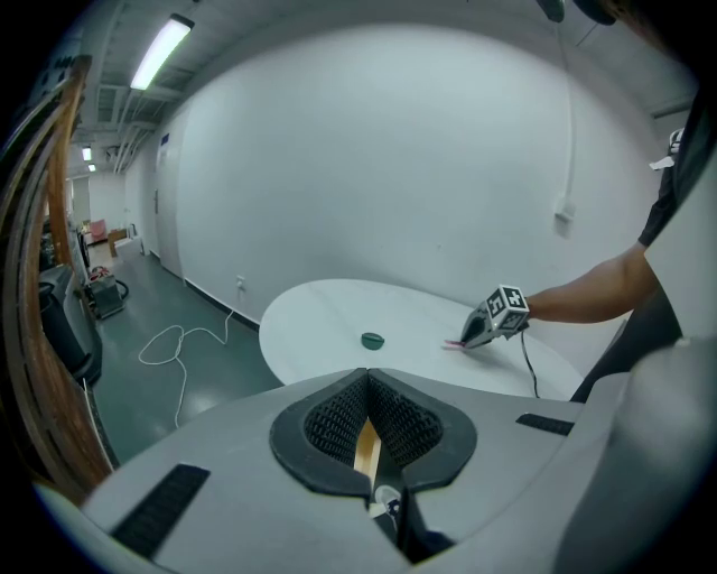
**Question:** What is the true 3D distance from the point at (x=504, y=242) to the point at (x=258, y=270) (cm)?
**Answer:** 137.9

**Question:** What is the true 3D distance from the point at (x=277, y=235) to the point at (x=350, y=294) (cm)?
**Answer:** 61.9

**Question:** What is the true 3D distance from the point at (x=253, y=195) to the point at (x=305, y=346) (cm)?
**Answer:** 99.5

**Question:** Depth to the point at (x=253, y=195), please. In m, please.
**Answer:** 0.845

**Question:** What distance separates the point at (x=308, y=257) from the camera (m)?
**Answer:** 0.879

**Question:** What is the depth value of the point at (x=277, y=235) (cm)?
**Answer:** 88.9

